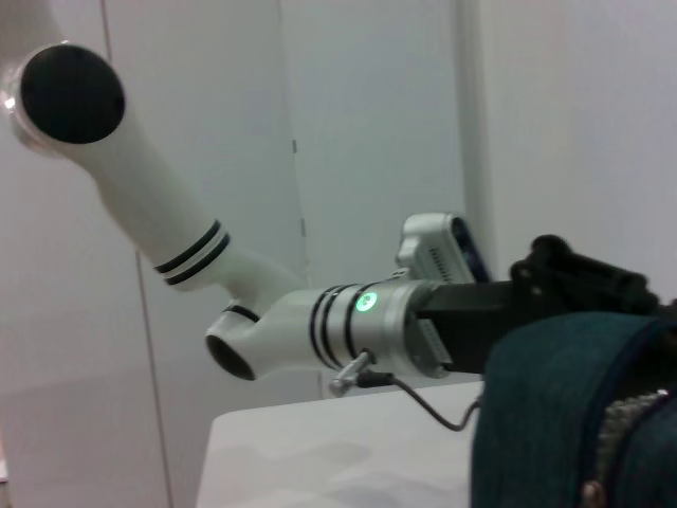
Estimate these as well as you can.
What is the distance between the camera and the point at (410,169), in m? Just the number. 1.46
In terms of distance from the camera, does the point at (396,107) exceed the point at (177,188)? (yes/no) yes
What distance is the point at (374,271) from the camera at, in m? Just the number. 1.49
How far away does the point at (365,73) sit from the point where this was shot, in m? Just the number. 1.45
I'd like to know which is nearer the camera: the point at (645,75) or the point at (308,74). point at (645,75)
I want to know how far the point at (396,107) is from the point at (177,188). Answer in m. Just the number. 1.06
Tell me the distance between the point at (645,75) and the point at (308,74). Answer in m. Just the number. 0.82
Tell me how far it is between the point at (365,73) and the point at (410,169). Answer in m. Just the number. 0.24
